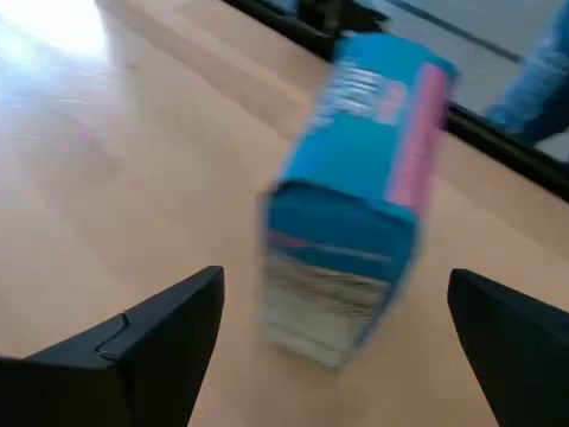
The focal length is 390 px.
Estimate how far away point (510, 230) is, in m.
0.238
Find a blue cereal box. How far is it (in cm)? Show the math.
Position in the image: (347, 199)
Opposite edges: (284, 167), (424, 226)
Size in pixels = √((424 − 284)² + (226 − 167)²) = 152 px
Physical size ≈ 3.5 cm
Depth = focal length × physical size ÷ size in pixels = 390 × 3.5 ÷ 152 = 9.0 cm
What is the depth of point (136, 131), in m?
0.269
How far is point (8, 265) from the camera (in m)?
0.207
